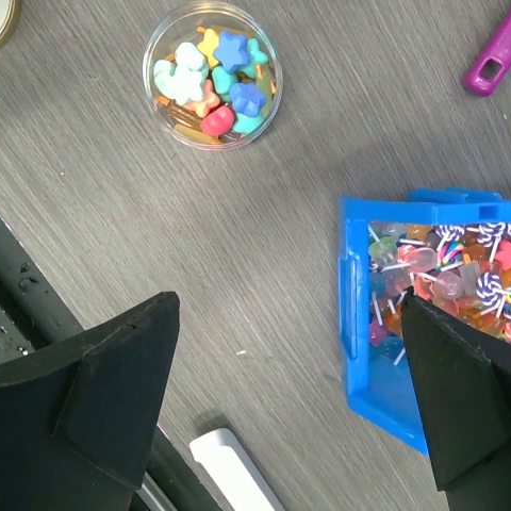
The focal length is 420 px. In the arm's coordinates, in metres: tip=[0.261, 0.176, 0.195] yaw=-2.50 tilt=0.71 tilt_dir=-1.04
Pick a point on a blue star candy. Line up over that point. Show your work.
Blue star candy: pixel (232, 53)
Going straight down, the gripper lands at: (271, 238)
Offset right in the image ≈ -0.025 m
Offset up in the image ≈ 0.120 m
Image right, in the arm's axes = (cos(yaw), sin(yaw)) = (cos(-2.50), sin(-2.50)) = (-0.801, -0.598)
Image up, in the arm's axes = (-sin(yaw), cos(yaw)) = (0.598, -0.801)
Move = offset right * image right + offset up * image up = -0.025 * (-0.801, -0.598) + 0.120 * (0.598, -0.801) = (0.092, -0.081) m
Goal = tip + move = (0.261, 0.176) + (0.092, -0.081) = (0.353, 0.095) m
Distance to move = sqrt(0.092^2 + (-0.081)^2) = 0.123 m
Lined up already (within 0.02 m)? 0.123 >= 0.02, so no
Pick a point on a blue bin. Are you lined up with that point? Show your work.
Blue bin: pixel (378, 388)
Going straight down, the gripper lands at: (271, 238)
Offset right in the image ≈ 0.076 m
Offset up in the image ≈ -0.104 m
Image right, in the arm's axes = (cos(yaw), sin(yaw)) = (cos(-2.50), sin(-2.50)) = (-0.801, -0.598)
Image up, in the arm's axes = (-sin(yaw), cos(yaw)) = (0.598, -0.801)
Move = offset right * image right + offset up * image up = 0.076 * (-0.801, -0.598) + (-0.104) * (0.598, -0.801) = (-0.123, 0.038) m
Goal = tip + move = (0.261, 0.176) + (-0.123, 0.038) = (0.138, 0.214) m
Distance to move = sqrt((-0.123)^2 + 0.038^2) = 0.129 m
Lined up (within 0.02 m)? 0.129 >= 0.02, so no
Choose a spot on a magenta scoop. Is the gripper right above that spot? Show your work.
Magenta scoop: pixel (497, 58)
Going straight down, the gripper lands at: (271, 238)
Offset right in the image ≈ 0.156 m
Offset up in the image ≈ 0.130 m
Image right, in the arm's axes = (cos(yaw), sin(yaw)) = (cos(-2.50), sin(-2.50)) = (-0.801, -0.598)
Image up, in the arm's axes = (-sin(yaw), cos(yaw)) = (0.598, -0.801)
Move = offset right * image right + offset up * image up = 0.156 * (-0.801, -0.598) + 0.130 * (0.598, -0.801) = (-0.047, -0.197) m
Goal = tip + move = (0.261, 0.176) + (-0.047, -0.197) = (0.214, -0.021) m
Distance to move = sqrt((-0.047)^2 + (-0.197)^2) = 0.203 m
Lined up (within 0.02 m)? 0.203 >= 0.02, so no
